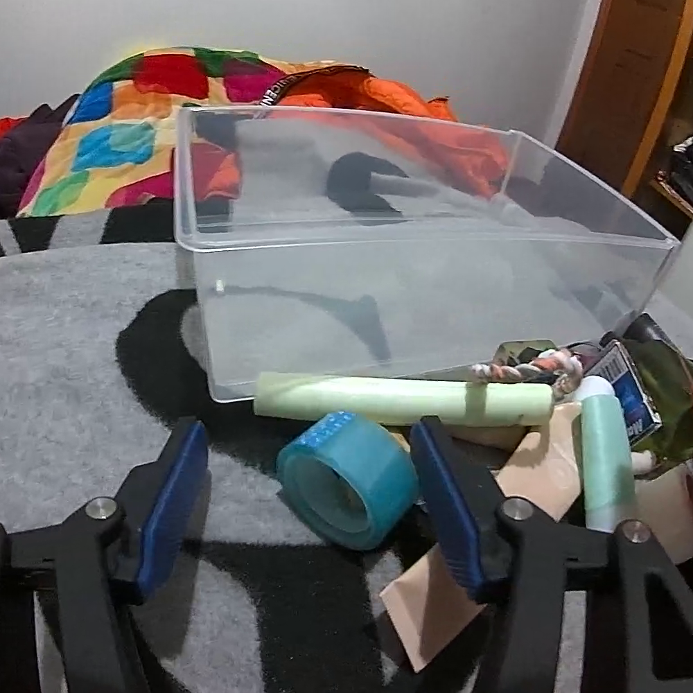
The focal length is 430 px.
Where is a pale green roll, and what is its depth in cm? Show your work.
Location: (401, 404)
Opposite edges: (403, 425), (405, 379)
Apparent size = √((405 − 403)² + (425 − 379)²) = 46 px
Physical size ≈ 1.6 cm
Depth = focal length × physical size / apparent size = 430 × 1.6 / 46 = 15.0 cm
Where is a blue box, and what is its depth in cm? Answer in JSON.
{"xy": [630, 390], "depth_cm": 14.8}
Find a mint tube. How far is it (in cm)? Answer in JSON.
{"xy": [606, 452], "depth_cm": 12.3}
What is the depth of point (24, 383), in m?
0.144
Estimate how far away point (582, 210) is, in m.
0.243
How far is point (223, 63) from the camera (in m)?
0.761
